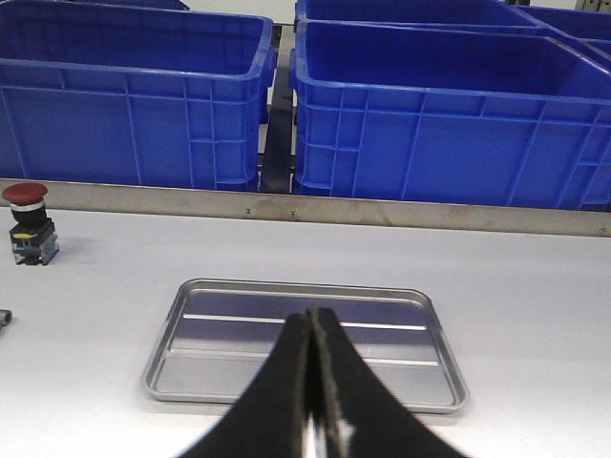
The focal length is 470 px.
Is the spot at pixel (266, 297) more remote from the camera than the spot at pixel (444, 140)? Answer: nope
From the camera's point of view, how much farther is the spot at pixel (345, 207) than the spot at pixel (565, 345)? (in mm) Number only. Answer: 182
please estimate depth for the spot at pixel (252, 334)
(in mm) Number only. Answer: 398
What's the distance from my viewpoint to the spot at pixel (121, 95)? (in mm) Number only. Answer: 524
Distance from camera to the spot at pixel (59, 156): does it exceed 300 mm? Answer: yep
